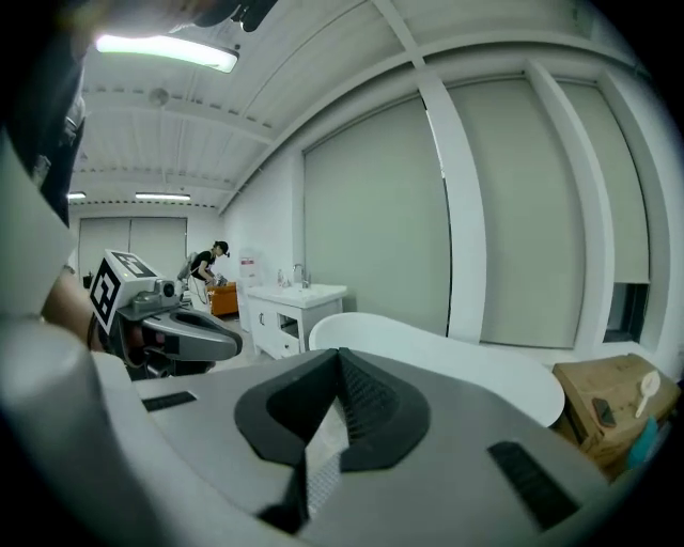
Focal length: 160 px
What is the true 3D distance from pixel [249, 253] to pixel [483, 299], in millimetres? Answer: 2749
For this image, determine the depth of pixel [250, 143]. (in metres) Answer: 1.823
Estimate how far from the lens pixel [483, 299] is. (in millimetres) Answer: 766
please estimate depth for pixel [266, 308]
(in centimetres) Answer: 132.3
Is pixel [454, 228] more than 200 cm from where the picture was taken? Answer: no
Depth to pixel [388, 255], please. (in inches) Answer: 50.1
